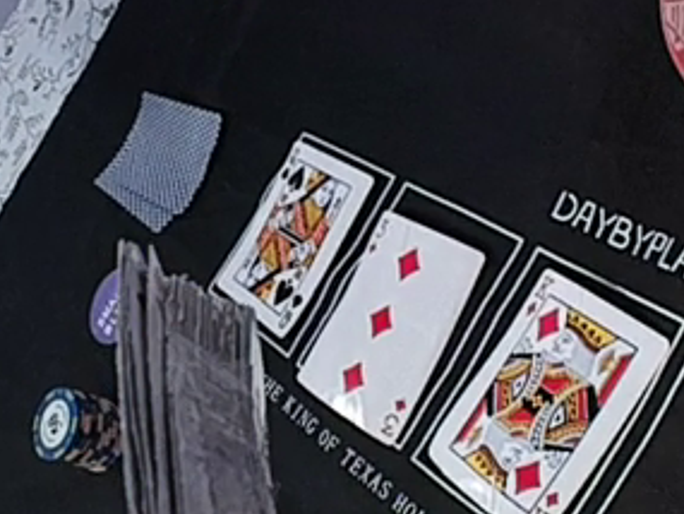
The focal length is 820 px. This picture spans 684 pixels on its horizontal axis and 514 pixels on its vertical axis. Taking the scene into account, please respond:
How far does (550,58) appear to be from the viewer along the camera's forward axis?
332mm

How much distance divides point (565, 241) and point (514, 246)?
21mm

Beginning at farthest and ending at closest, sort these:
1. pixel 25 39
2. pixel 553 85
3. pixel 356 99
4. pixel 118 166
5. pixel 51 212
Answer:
pixel 25 39
pixel 51 212
pixel 118 166
pixel 356 99
pixel 553 85

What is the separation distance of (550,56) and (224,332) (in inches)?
10.17

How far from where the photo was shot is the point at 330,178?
1.271 feet

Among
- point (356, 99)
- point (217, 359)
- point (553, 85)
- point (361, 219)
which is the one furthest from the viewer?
point (356, 99)

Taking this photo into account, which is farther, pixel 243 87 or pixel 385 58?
pixel 243 87

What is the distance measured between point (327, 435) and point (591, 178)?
0.150 meters

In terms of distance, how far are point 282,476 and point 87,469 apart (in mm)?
133

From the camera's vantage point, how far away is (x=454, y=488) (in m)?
0.299

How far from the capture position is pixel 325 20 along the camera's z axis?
42.9 cm

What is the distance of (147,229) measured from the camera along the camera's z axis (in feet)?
1.538

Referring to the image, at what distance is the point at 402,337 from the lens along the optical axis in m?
0.331

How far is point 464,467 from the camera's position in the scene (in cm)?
29.7

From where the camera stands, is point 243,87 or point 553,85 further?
point 243,87

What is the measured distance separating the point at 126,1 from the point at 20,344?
0.871ft

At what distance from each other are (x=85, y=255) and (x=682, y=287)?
0.362m

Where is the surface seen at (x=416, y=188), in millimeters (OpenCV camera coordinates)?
(33, -30, 357)

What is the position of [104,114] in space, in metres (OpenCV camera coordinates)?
(-0.164, -0.098, 0.543)

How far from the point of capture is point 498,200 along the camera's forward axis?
329mm

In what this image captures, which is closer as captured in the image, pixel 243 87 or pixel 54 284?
pixel 243 87

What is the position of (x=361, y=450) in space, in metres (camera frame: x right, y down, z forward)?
(0.009, 0.079, 0.330)

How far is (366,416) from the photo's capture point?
332mm
